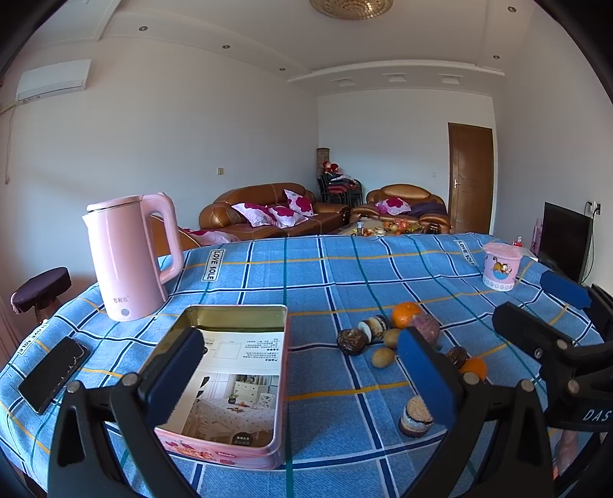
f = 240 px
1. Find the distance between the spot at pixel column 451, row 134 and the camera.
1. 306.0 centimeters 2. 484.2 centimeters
1
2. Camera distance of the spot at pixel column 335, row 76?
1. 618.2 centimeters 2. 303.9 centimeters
2
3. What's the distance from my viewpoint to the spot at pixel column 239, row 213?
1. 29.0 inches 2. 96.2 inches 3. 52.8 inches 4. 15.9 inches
2
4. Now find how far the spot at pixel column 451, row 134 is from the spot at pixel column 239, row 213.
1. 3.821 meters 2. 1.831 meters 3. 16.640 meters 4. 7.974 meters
1
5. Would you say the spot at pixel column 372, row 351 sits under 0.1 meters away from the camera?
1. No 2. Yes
1
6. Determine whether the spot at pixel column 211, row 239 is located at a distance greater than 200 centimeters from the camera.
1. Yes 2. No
2
